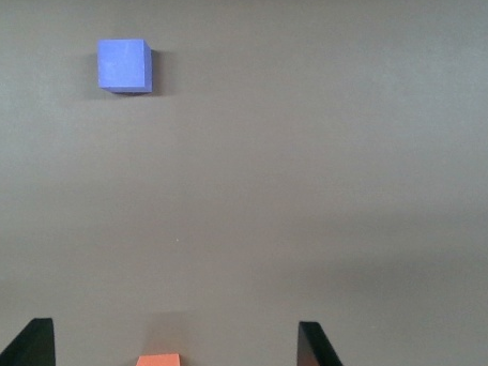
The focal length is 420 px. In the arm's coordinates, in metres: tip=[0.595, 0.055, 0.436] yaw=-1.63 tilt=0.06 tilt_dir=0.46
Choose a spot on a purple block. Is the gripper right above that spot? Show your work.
Purple block: pixel (124, 65)
Going straight down, the gripper lands at: (205, 199)
Error right in the image ≈ -0.097 m
Error up in the image ≈ 0.179 m
Image right, in the arm's axes = (cos(yaw), sin(yaw)) = (cos(-1.63), sin(-1.63)) = (-0.059, -0.998)
Image up, in the arm's axes = (-sin(yaw), cos(yaw)) = (0.998, -0.059)
Move = error right × image right + error up × image up = -0.097 × (-0.059, -0.998) + 0.179 × (0.998, -0.059) = (0.184, 0.086) m
New position = tip + move = (0.595, 0.055) + (0.184, 0.086) = (0.779, 0.141) m
Length of the move = √(0.184² + 0.086²) = 0.203 m
Lined up (within 0.02 m)? 0.203 ≥ 0.02, so no
